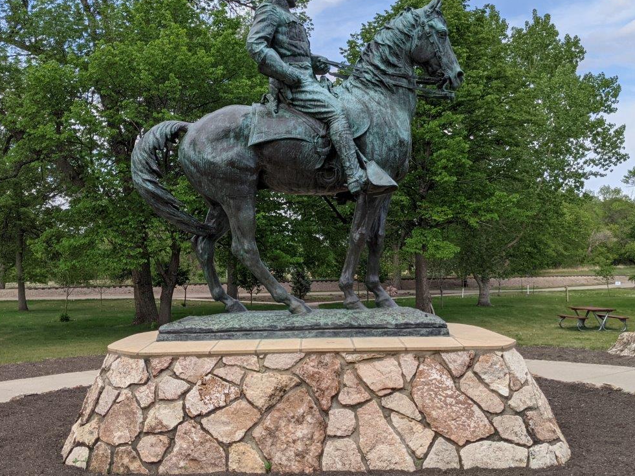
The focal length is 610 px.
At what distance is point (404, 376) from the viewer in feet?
15.6

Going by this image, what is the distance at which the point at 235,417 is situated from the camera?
4.68 metres

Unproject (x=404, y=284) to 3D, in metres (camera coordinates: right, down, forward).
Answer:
(6.08, 3.21, 42.67)

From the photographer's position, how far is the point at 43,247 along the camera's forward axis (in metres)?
17.1

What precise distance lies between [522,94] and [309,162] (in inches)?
652

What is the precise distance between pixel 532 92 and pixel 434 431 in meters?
18.7

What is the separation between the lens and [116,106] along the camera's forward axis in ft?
54.0

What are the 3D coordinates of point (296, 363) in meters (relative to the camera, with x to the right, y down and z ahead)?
(-0.16, 0.98, 4.79)

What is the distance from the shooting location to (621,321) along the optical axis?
2189 centimetres

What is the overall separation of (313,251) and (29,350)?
823 centimetres

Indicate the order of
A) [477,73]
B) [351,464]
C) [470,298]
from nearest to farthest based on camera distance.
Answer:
[351,464] → [477,73] → [470,298]

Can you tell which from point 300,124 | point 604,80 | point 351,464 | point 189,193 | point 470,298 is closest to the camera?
point 351,464

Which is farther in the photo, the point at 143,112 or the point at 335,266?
the point at 335,266

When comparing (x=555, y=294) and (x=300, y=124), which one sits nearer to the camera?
(x=300, y=124)

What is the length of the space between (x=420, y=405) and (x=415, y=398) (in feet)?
0.21

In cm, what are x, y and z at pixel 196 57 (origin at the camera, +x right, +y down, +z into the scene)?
(-309, -460, 1525)

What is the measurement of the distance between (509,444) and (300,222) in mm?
12612

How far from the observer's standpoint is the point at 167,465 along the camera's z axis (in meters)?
4.61

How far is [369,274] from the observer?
6.18 meters

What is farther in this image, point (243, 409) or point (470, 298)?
point (470, 298)

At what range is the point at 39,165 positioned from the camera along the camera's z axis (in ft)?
63.0

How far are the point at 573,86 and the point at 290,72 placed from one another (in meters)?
25.1

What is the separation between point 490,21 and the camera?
22.5 m
